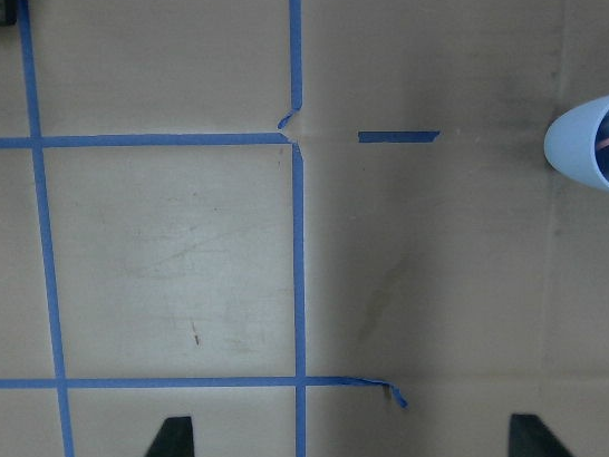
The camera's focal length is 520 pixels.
please estimate depth for the surface at [302, 166] -> ~0.477 m.
How far away does the surface at [568, 19] sit from the point where this was shot? -> ~0.448 m.
Does the surface at [78, 39] sit beyond the 1 m mark from the camera? -> No.
The surface at [187, 94] is how far from the camera? -> ~0.468 m.
How far from the camera would you say the surface at [13, 221] is? -> ~0.492 m.
